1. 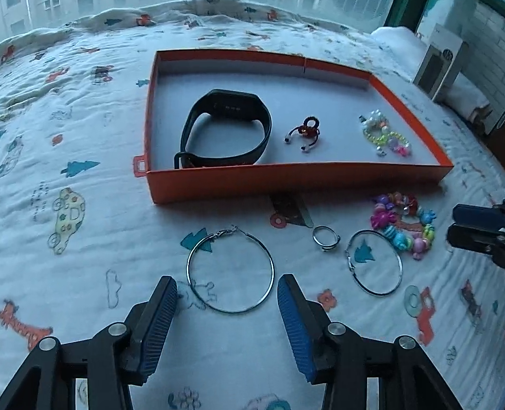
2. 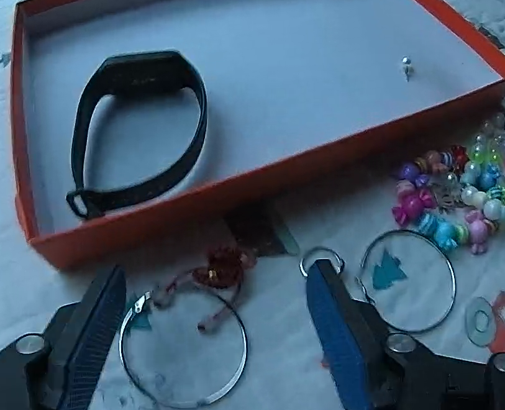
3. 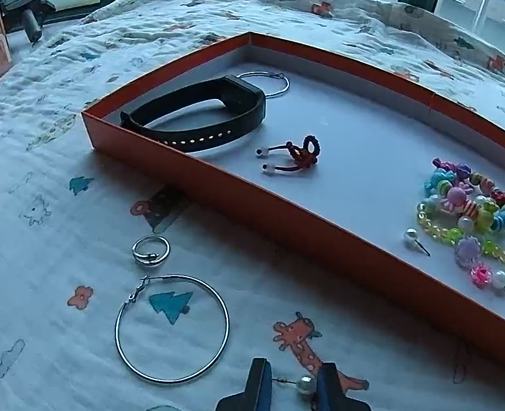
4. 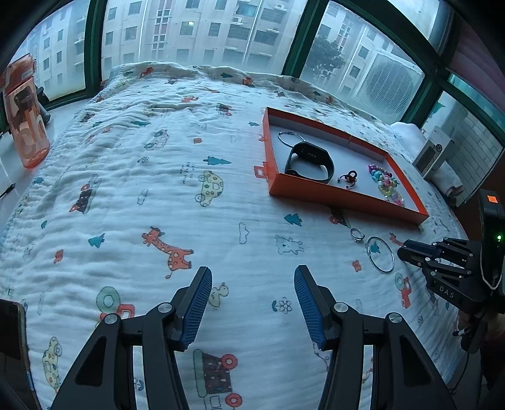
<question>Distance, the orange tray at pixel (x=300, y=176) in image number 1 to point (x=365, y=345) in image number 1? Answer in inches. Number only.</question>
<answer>4.4</answer>
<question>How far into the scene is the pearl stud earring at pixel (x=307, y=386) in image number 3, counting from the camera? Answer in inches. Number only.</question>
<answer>4.5</answer>
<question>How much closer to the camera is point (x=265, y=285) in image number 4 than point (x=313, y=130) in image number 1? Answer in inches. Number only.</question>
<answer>2.6</answer>
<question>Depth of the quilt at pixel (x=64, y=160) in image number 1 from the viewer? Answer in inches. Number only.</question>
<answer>6.2</answer>
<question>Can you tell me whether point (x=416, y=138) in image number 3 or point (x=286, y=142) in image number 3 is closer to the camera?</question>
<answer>point (x=286, y=142) in image number 3</answer>
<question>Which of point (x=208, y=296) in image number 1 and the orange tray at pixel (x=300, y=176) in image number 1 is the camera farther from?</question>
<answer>orange tray at pixel (x=300, y=176) in image number 1</answer>
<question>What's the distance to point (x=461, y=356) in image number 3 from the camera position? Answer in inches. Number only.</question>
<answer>4.7</answer>
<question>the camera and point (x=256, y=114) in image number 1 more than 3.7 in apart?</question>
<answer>yep</answer>
